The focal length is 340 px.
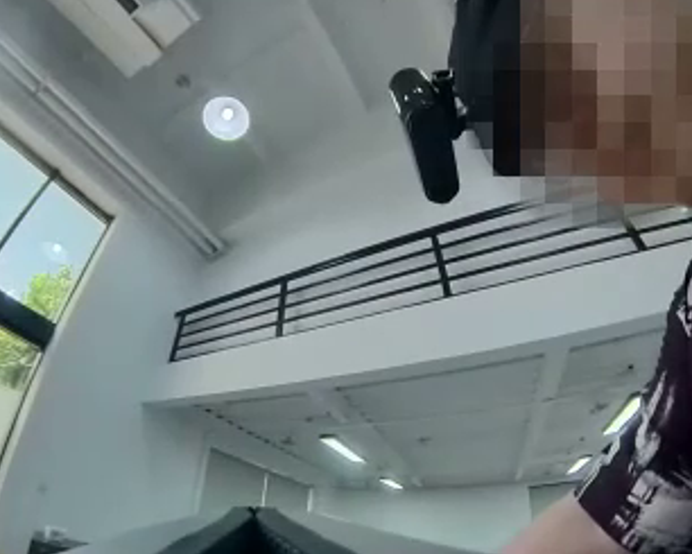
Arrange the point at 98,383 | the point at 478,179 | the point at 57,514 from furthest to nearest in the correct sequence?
the point at 478,179, the point at 98,383, the point at 57,514

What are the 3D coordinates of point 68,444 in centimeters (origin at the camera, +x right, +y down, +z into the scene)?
(-245.7, 148.2, 217.1)

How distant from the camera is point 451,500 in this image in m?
5.94

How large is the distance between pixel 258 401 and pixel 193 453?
44.66 inches

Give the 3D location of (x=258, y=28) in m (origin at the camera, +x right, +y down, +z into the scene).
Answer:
(-0.845, -3.017, 3.704)

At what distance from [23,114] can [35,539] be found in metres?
4.21

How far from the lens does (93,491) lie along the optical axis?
7.189 ft

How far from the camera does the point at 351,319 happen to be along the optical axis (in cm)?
284.9

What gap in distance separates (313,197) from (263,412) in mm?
2770

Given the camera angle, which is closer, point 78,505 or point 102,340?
point 78,505

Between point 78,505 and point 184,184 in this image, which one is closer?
point 78,505

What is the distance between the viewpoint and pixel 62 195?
10.528ft

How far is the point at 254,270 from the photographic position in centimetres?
412.6

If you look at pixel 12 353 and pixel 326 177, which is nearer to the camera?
pixel 12 353

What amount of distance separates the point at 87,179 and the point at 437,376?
4.38 metres

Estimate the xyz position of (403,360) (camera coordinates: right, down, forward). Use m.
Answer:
(0.430, 0.591, 2.488)

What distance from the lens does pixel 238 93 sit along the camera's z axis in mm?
4225

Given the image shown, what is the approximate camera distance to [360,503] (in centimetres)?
627.0

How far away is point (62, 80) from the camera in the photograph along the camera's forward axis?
9.974 ft

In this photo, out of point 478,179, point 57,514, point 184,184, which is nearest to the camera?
point 57,514

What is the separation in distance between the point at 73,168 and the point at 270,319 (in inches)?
116.37

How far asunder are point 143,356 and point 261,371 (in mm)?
1617

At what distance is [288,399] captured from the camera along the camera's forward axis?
3514 mm
